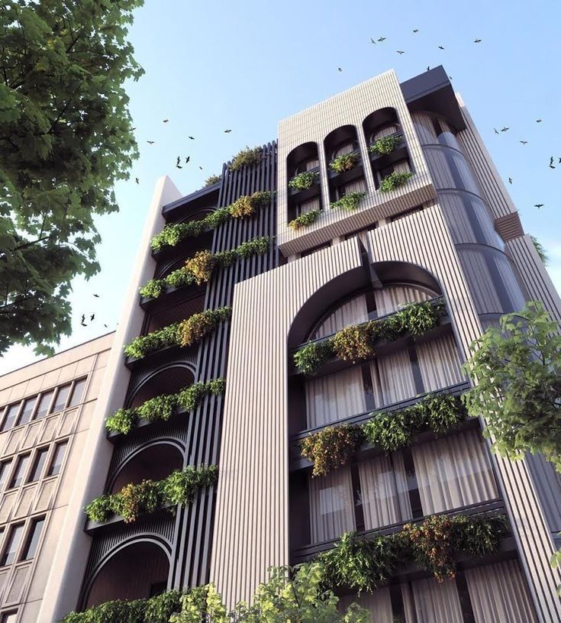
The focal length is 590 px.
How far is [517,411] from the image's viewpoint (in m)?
10.0

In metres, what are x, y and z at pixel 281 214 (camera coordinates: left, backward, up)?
(-0.04, -29.16, 4.77)

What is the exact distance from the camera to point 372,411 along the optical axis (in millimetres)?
19391

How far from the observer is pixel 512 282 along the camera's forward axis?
21.9 meters

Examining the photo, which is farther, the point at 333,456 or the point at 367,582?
the point at 333,456

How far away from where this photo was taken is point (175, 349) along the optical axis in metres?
27.0

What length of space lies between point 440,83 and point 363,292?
13.7 m

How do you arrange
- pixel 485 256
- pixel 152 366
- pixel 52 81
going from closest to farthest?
pixel 52 81 < pixel 485 256 < pixel 152 366

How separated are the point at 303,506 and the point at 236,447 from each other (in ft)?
9.97

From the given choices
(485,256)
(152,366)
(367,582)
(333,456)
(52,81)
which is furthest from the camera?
(152,366)

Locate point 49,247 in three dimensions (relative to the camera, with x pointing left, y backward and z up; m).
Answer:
(3.92, -10.09, 1.08)

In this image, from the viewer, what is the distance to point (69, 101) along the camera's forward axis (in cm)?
989

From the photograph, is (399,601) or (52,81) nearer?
(52,81)

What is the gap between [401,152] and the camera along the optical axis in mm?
28375

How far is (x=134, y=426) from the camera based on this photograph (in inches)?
971

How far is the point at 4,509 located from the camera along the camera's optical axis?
86.3 feet

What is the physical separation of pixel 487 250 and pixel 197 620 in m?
16.6

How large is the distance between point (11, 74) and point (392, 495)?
14862mm

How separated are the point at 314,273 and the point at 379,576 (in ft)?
39.8

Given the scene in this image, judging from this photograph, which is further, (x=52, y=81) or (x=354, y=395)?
(x=354, y=395)

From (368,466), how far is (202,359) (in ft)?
30.1

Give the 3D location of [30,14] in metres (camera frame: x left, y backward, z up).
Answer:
(3.73, -8.88, 4.44)

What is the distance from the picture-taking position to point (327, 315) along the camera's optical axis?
24094 mm
